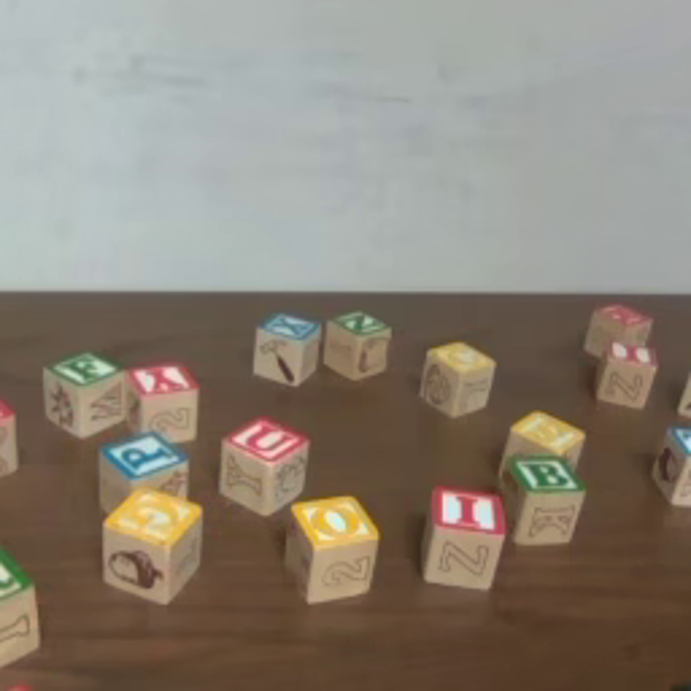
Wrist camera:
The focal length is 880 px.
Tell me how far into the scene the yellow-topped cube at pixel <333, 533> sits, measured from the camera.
356 mm
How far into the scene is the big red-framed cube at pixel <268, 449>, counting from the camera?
404 mm
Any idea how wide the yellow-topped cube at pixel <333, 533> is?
37 mm
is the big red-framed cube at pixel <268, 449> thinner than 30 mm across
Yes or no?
no
